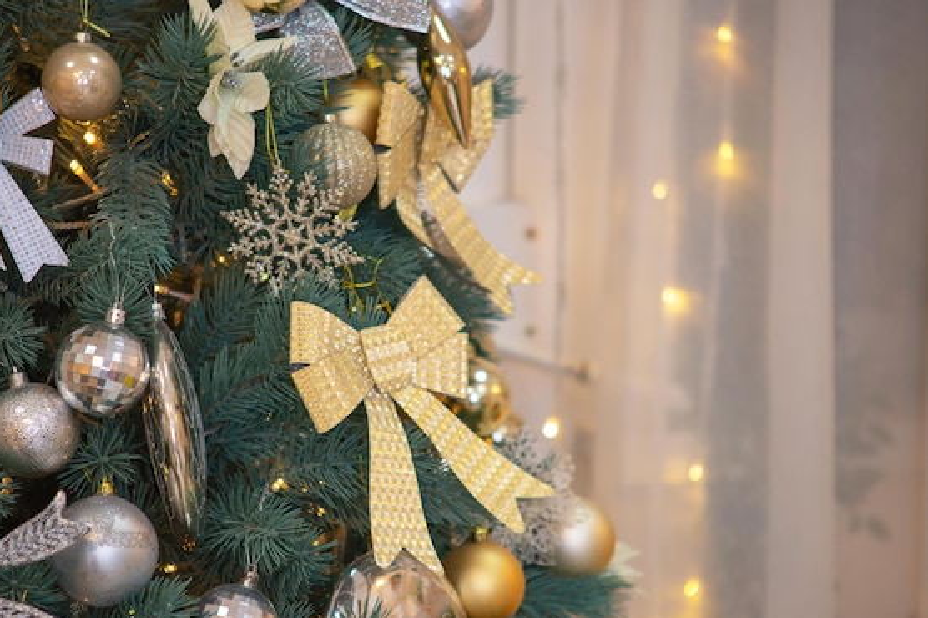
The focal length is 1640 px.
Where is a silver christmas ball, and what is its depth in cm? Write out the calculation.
Location: (107, 552)
Edges: (84, 602), (129, 503)
Apparent size = √((129 - 84)² + (602 - 503)²) = 109 px
Actual size ≈ 6.6 cm
Distance = focal length · actual size / apparent size = 1640 · 6.6 / 109 = 99.3 cm
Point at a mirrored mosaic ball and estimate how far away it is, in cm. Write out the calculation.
Location: (102, 369)
Edges: (60, 393), (144, 346)
Apparent size = √((144 - 60)² + (393 - 346)²) = 96 px
Actual size ≈ 5.8 cm
Distance = focal length · actual size / apparent size = 1640 · 5.8 / 96 = 99.1 cm
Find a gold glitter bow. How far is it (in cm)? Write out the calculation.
Location: (404, 384)
Edges: (301, 301), (511, 528)
Apparent size = √((511 - 301)² + (528 - 301)²) = 309 px
Actual size ≈ 20.9 cm
Distance = focal length · actual size / apparent size = 1640 · 20.9 / 309 = 110.9 cm
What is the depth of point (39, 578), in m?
1.00
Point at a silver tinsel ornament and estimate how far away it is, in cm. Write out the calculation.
Location: (176, 433)
Edges: (159, 304), (189, 547)
Apparent size = √((189 - 159)² + (547 - 304)²) = 245 px
Actual size ≈ 15.0 cm
Distance = focal length · actual size / apparent size = 1640 · 15.0 / 245 = 100.4 cm
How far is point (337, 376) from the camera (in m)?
1.08
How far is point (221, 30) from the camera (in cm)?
106.1
